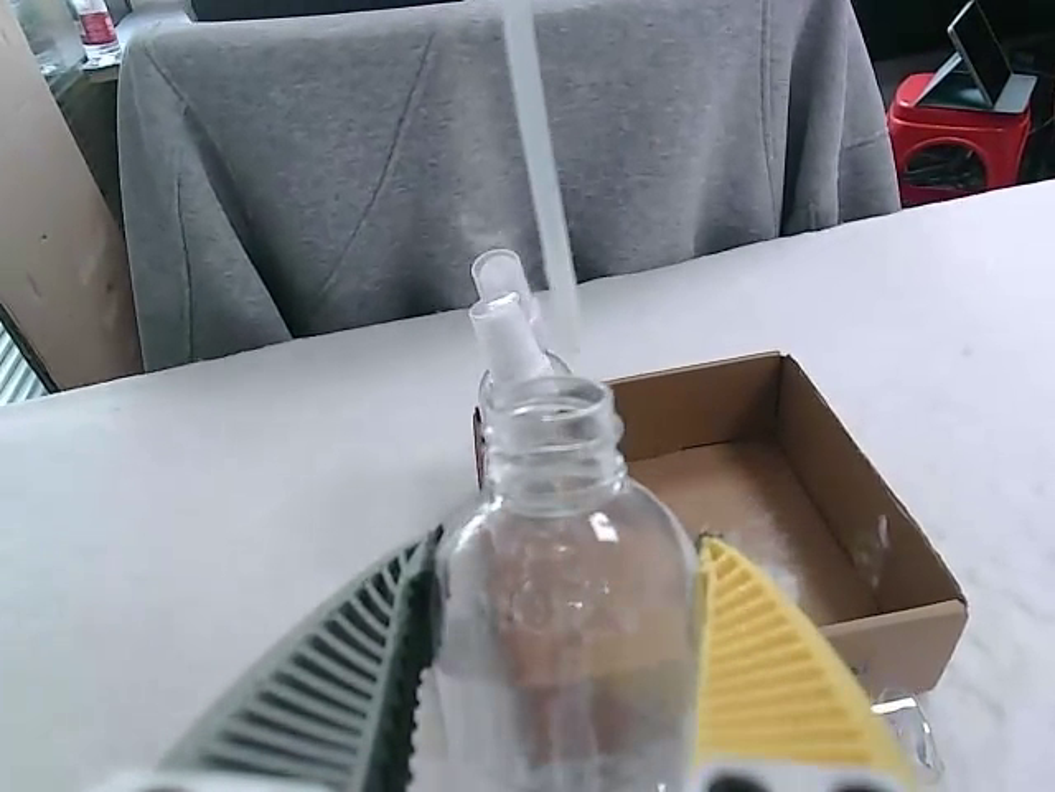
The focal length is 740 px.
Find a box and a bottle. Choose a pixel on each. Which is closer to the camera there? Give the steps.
Box: pixel (737, 444), depth ≈ 39.9 cm
Bottle: pixel (101, 42), depth ≈ 125.2 cm
Comparison: 39.9 < 125.2
Closer to the camera: box
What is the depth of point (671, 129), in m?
0.50
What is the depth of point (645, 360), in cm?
46.1
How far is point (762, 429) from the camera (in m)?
0.40
